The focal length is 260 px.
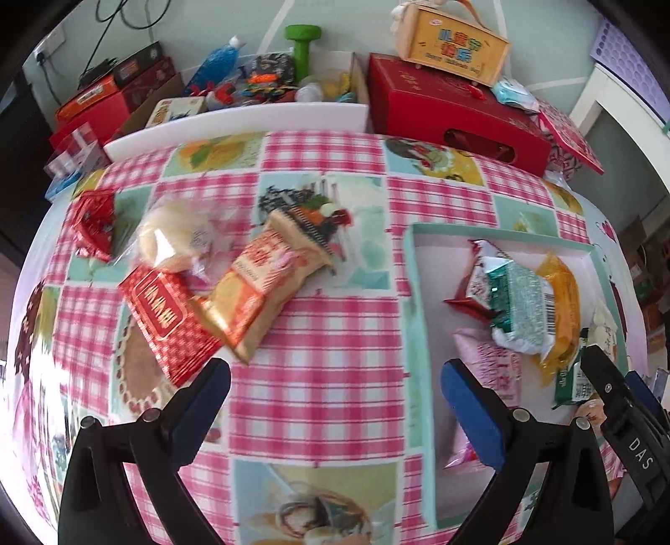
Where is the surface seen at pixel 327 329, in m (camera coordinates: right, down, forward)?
(-0.005, 0.030, 0.187)

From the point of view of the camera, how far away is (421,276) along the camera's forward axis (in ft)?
0.673

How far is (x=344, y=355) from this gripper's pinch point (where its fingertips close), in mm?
51

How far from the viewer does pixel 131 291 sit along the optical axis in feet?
0.570

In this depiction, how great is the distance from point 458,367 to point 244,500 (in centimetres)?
17.0

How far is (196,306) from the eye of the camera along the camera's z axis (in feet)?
0.549

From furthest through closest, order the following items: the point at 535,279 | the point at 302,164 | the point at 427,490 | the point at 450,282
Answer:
the point at 302,164 > the point at 450,282 > the point at 535,279 > the point at 427,490

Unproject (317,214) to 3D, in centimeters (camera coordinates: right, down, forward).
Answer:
(-1.5, -6.6, 22.1)

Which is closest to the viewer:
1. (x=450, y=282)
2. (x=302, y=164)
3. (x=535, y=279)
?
(x=535, y=279)

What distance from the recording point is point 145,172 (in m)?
0.224

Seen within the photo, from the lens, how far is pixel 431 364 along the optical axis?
0.178 meters

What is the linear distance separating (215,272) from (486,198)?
0.284m

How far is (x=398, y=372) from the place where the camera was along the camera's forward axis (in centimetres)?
17.6

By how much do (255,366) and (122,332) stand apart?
0.439 ft

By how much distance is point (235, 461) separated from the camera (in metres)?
0.142

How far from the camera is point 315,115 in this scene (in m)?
0.261

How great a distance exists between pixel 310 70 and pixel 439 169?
1.324ft

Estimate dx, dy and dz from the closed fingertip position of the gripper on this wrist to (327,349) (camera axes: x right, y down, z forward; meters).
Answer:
(-0.004, 0.009, 0.050)

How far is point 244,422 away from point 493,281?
20.7 cm

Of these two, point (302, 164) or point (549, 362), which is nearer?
point (549, 362)

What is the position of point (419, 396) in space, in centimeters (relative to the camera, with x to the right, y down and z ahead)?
(6.2, 7.9, 16.9)

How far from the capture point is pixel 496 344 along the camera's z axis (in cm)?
15.1

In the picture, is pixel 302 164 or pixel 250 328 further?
pixel 302 164

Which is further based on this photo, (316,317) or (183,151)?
(183,151)

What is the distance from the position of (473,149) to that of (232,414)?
1.527 ft

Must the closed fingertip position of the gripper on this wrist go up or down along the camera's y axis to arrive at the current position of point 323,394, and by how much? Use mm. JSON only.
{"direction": "down", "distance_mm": 39}

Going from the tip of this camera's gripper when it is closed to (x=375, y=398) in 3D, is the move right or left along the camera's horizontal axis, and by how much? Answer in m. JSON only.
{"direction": "right", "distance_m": 0.030}
